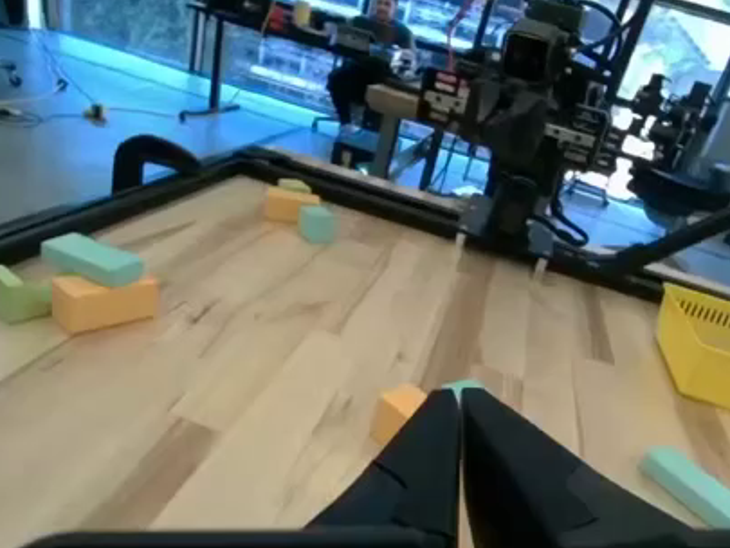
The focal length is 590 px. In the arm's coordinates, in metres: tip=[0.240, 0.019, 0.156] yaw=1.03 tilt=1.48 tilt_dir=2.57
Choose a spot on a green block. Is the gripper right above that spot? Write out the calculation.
Green block: pixel (15, 298)
Going straight down, the gripper lands: below the image
Gap right in the image ≈ -0.231 m
Gap up in the image ≈ 0.252 m
Image right, in the arm's axes = (cos(yaw), sin(yaw)) = (cos(1.03), sin(1.03)) = (0.515, 0.857)
Image up, in the arm's axes = (-sin(yaw), cos(yaw)) = (-0.857, 0.515)
Move = gap right * image right + gap up * image up = -0.231 * (0.515, 0.857) + 0.252 * (-0.857, 0.515) = (-0.335, -0.068) m
Goal = tip + move = (0.240, 0.019) + (-0.335, -0.068) = (-0.095, -0.049) m
Length of the move = sqrt((-0.335)^2 + (-0.068)^2) = 0.342 m
Lined up (within 0.02 m)? 0.342 >= 0.02, so no
